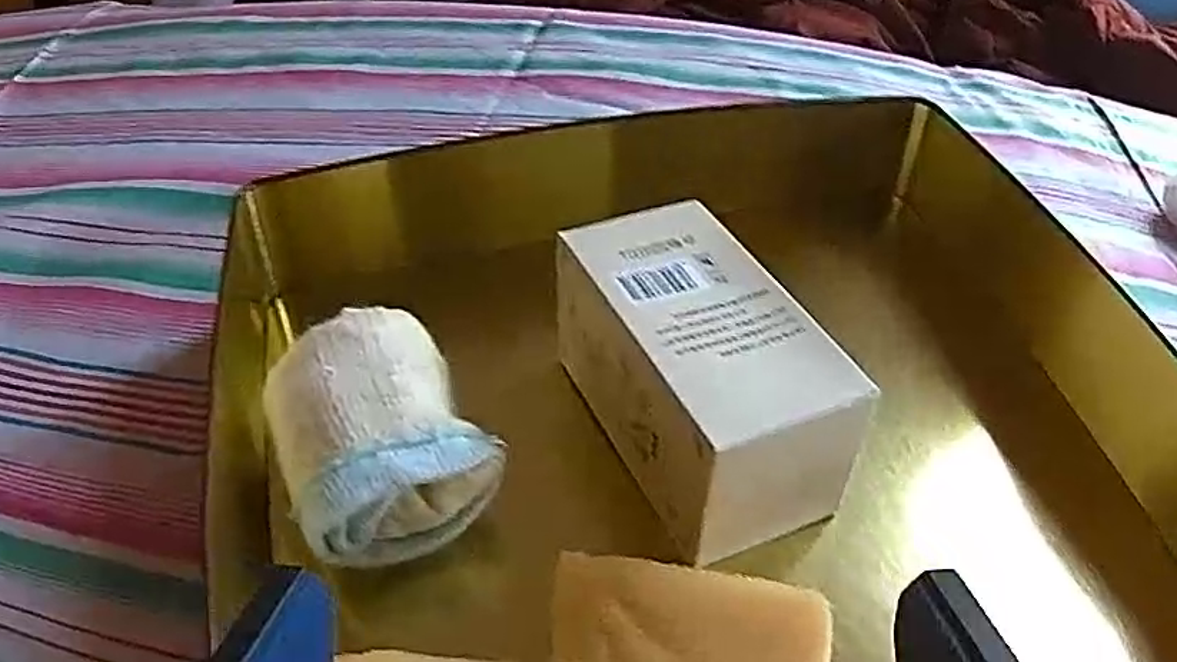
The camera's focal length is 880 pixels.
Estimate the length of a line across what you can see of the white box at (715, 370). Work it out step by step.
Actual size ~ 11.0 cm
Edge pixels: (619, 217), (812, 525)
Size in pixels = sqrt((812 - 619)**2 + (525 - 217)**2) = 363 px
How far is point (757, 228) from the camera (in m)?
0.356
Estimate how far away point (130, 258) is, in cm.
33.5
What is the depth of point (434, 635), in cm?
22.5
